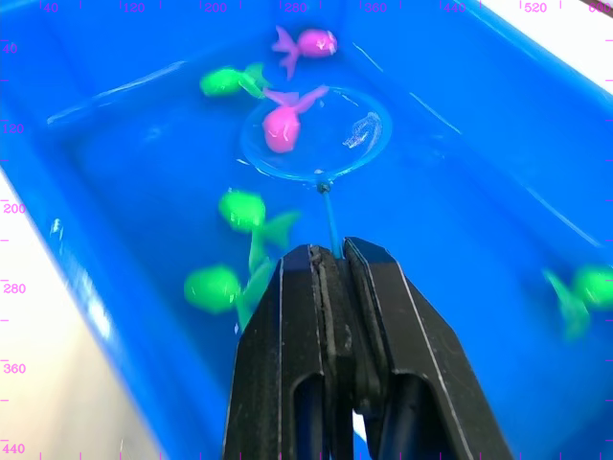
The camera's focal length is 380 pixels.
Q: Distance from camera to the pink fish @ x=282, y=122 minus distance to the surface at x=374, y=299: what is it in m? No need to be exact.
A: 0.12
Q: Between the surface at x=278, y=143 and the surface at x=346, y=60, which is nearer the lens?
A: surface at x=278, y=143
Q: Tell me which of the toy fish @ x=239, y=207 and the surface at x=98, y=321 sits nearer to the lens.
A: surface at x=98, y=321
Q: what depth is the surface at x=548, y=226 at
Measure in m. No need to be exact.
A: 0.18
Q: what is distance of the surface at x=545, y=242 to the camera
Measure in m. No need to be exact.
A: 0.18
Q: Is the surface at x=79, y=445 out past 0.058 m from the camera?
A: yes
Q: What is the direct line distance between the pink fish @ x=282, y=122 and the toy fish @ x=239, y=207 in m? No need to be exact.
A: 0.05
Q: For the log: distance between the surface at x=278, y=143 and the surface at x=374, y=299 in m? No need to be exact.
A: 0.13
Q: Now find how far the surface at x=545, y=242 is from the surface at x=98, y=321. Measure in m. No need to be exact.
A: 0.20
